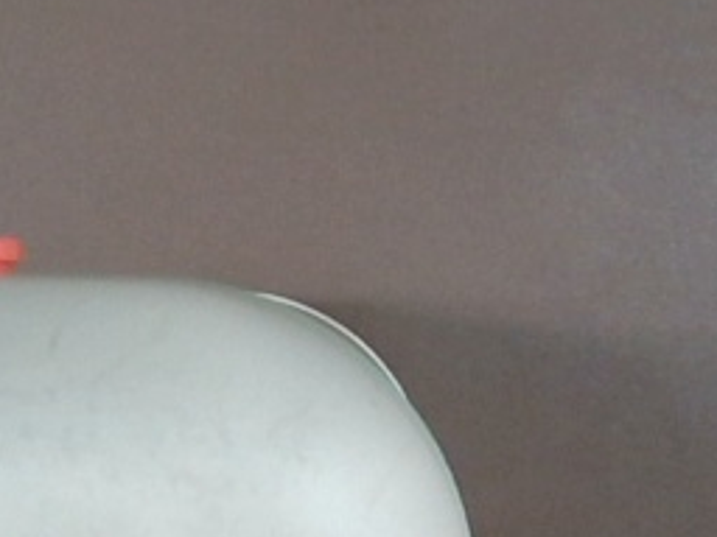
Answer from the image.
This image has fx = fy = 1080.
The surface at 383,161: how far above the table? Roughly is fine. approx. 0 inches
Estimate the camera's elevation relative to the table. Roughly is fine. approx. 13 inches
